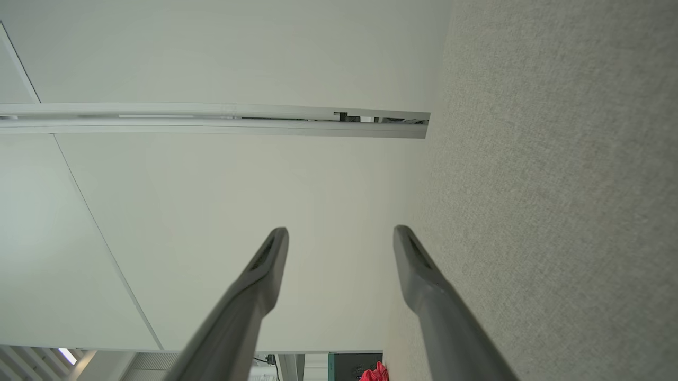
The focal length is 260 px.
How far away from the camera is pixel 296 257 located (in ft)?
2.752

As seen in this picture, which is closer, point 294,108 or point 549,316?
point 549,316

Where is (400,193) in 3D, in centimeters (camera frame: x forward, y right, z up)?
(74.8, 17.1, 5.2)

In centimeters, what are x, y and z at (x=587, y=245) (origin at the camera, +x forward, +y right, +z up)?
(12.6, 12.2, -1.7)

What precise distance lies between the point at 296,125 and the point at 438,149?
1.477 ft

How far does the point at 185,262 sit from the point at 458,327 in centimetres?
95.3

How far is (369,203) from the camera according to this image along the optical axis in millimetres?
761

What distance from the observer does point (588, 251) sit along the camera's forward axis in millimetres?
125

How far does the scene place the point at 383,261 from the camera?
0.853 metres

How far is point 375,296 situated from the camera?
3.010 ft

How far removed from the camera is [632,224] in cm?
10.6

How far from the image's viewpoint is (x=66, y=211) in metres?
0.749

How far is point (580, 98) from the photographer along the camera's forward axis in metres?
0.130

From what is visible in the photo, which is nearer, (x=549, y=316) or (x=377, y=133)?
(x=549, y=316)

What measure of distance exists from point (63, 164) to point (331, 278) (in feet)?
2.767

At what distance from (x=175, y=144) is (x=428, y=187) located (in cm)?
66.7

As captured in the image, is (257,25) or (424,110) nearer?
(257,25)

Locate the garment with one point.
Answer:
[377, 373]
